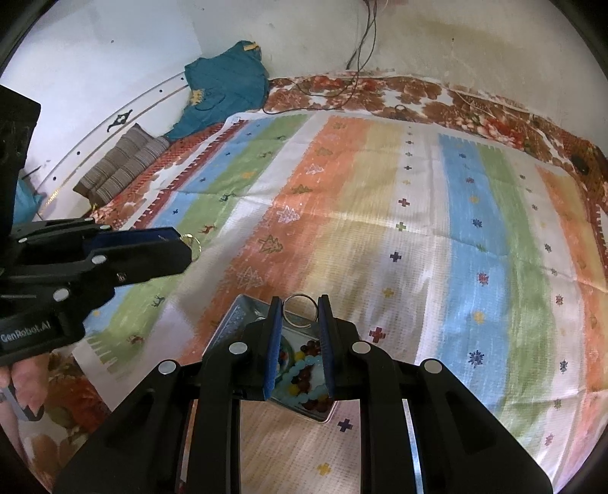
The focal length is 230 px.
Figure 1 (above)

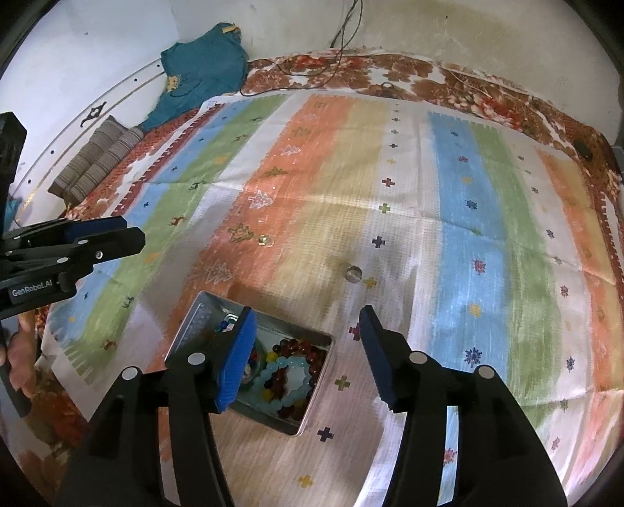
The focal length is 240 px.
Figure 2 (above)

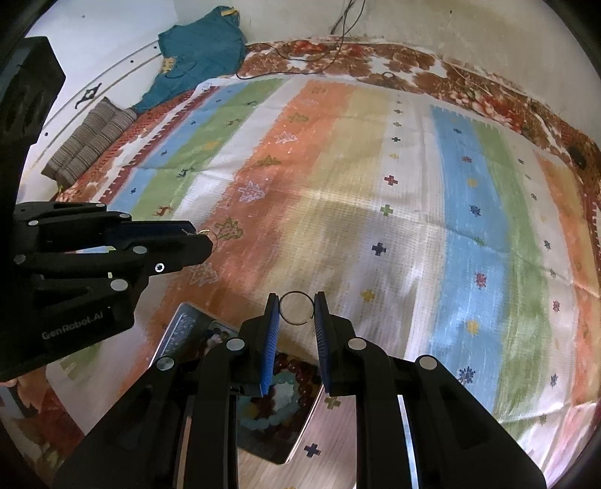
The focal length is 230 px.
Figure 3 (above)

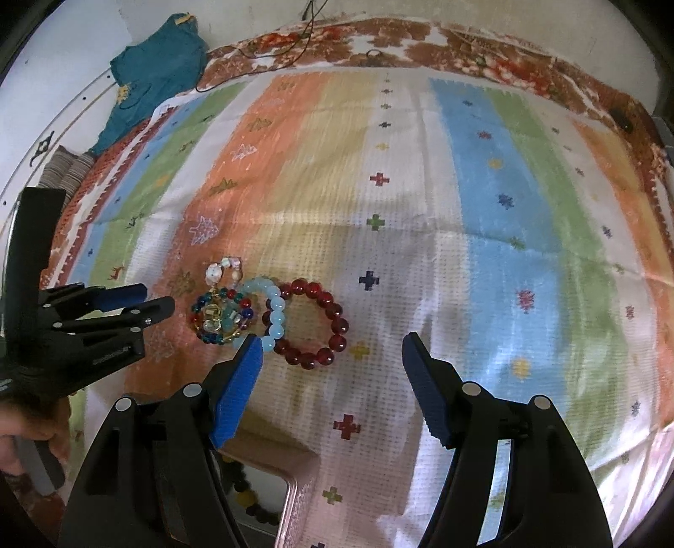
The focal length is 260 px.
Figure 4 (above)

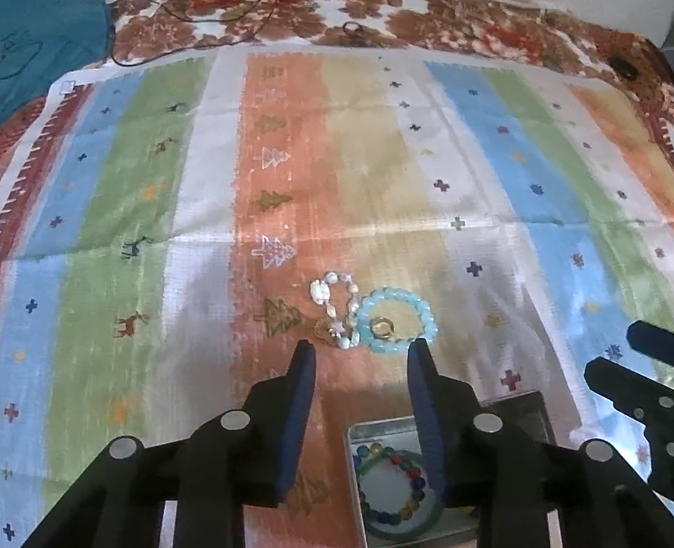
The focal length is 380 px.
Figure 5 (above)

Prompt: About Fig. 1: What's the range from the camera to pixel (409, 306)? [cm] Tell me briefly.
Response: Around 27 cm.

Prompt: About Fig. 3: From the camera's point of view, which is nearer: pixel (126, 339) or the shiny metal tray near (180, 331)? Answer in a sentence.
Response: The shiny metal tray near (180, 331) is the nearer one.

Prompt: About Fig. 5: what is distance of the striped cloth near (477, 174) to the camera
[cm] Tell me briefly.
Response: Roughly 43 cm.

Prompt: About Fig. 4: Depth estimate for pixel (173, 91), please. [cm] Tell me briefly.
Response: About 50 cm.

